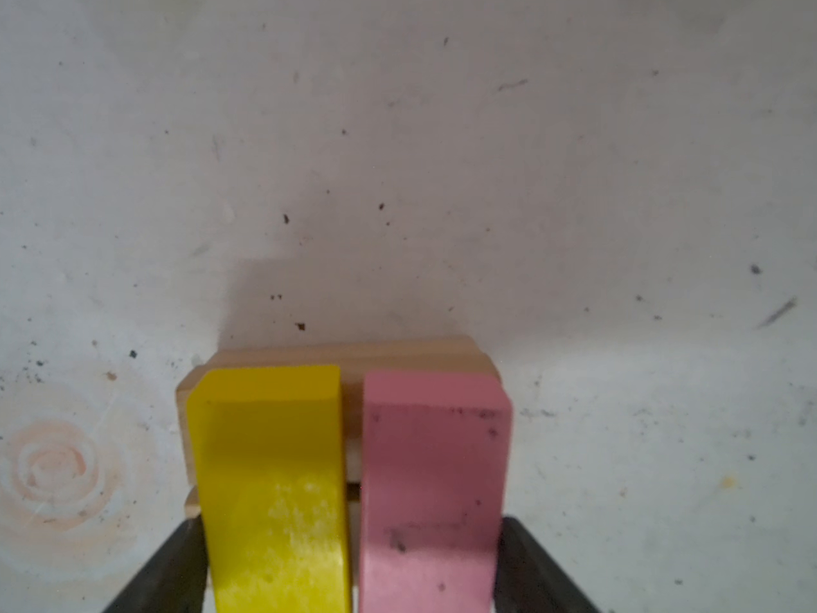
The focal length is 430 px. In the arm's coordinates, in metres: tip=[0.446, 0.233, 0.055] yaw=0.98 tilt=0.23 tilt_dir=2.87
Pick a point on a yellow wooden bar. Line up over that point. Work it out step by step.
Yellow wooden bar: at (278, 489)
Where the gripper would land: (344, 542)
Gap right in the picture ≈ -0.013 m
Gap up in the picture ≈ 0.016 m
Picture right, in the arm's axes = (cos(yaw), sin(yaw)) = (cos(0.98), sin(0.98)) = (0.557, 0.830)
Picture up, in the arm's axes = (-sin(yaw), cos(yaw)) = (-0.830, 0.557)
Move = gap right × picture right + gap up × picture up = -0.013 × (0.557, 0.830) + 0.016 × (-0.830, 0.557) = (-0.021, -0.002) m
New position = tip + move = (0.446, 0.233) + (-0.021, -0.002) = (0.425, 0.231) m
Length of the move = √((-0.021)² + (-0.002)²) = 0.021 m
Lined up to begin with (within 0.02 m)? 0.021 ≥ 0.02, so no
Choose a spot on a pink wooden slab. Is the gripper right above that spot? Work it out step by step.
Pink wooden slab: at (432, 489)
Where the gripper would land: (344, 542)
Gap right in the picture ≈ 0.017 m
Gap up in the picture ≈ 0.018 m
Picture right, in the arm's axes = (cos(yaw), sin(yaw)) = (cos(0.98), sin(0.98)) = (0.557, 0.830)
Picture up, in the arm's axes = (-sin(yaw), cos(yaw)) = (-0.830, 0.557)
Move = gap right × picture right + gap up × picture up = 0.017 × (0.557, 0.830) + 0.018 × (-0.830, 0.557) = (-0.005, 0.024) m
New position = tip + move = (0.446, 0.233) + (-0.005, 0.024) = (0.441, 0.257) m
Length of the move = √((-0.005)² + 0.024²) = 0.025 m
Lined up (within 0.02 m)? 0.025 ≥ 0.02, so no
